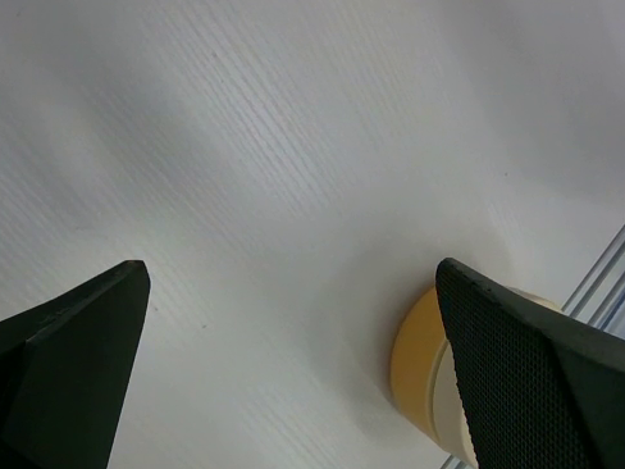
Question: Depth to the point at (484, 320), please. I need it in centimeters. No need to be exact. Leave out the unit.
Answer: 12

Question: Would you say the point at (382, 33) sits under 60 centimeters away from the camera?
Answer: yes

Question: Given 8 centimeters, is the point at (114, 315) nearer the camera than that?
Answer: no

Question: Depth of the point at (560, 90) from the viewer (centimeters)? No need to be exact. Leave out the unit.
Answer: 40

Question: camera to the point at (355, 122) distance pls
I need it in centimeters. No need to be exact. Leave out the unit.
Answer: 29

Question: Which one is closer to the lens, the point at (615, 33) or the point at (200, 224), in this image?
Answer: point at (200, 224)

